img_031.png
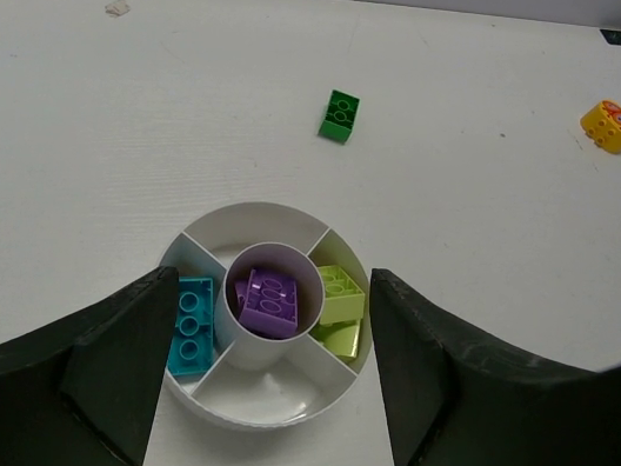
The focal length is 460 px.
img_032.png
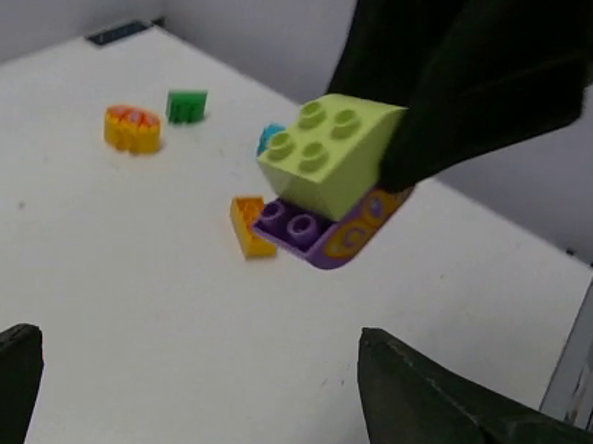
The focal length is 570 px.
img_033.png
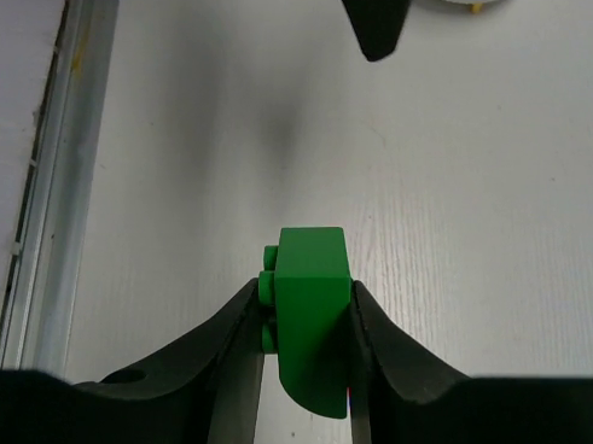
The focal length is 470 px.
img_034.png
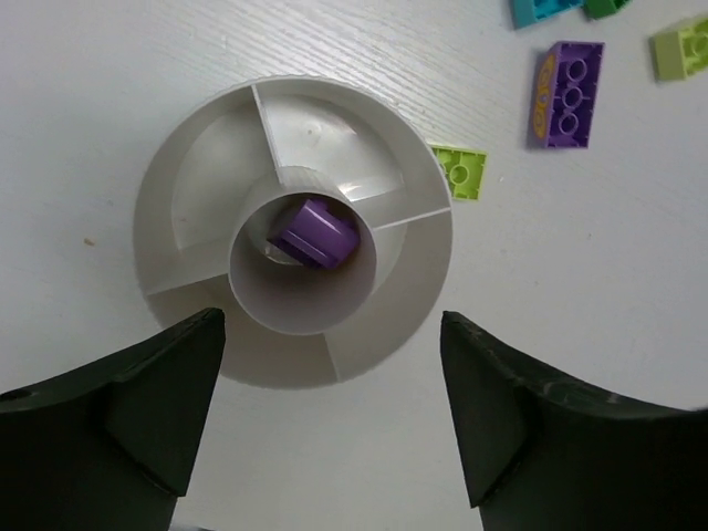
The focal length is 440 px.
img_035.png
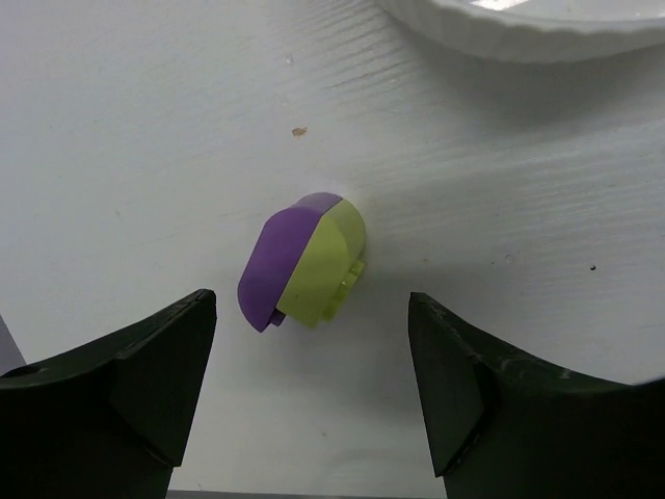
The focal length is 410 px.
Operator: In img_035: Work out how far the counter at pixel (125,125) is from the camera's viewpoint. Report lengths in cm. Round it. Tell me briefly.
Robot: I'd estimate 20 centimeters.
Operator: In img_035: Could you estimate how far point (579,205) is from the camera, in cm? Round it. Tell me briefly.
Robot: Estimated at 15 centimeters.
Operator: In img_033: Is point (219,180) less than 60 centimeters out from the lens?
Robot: yes
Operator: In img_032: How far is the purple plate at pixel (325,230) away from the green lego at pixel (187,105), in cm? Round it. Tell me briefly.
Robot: Straight line: 52 centimeters.
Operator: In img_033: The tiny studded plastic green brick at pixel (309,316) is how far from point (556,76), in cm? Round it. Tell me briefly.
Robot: Just about 36 centimeters.
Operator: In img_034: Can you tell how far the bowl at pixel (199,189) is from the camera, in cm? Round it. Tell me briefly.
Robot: Somewhere near 26 centimeters.
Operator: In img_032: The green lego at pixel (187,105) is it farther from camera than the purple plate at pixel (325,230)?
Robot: yes
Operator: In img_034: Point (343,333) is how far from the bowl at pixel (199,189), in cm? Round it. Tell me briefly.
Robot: Straight line: 12 centimeters.
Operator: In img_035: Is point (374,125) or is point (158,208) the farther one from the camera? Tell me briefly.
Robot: That would be point (158,208).
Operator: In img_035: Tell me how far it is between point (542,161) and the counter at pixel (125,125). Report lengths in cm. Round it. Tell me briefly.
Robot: 19 centimeters or so.
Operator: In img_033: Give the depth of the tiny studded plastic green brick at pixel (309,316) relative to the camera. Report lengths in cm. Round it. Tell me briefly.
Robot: It's about 12 centimeters away.
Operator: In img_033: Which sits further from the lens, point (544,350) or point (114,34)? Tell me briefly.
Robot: Point (114,34) lies farther out.
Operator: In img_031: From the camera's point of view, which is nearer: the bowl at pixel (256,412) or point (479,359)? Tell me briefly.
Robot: That's point (479,359).
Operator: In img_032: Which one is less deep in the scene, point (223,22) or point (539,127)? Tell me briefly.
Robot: That's point (539,127).
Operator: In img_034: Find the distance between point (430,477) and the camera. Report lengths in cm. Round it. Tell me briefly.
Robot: Its depth is about 38 centimeters.
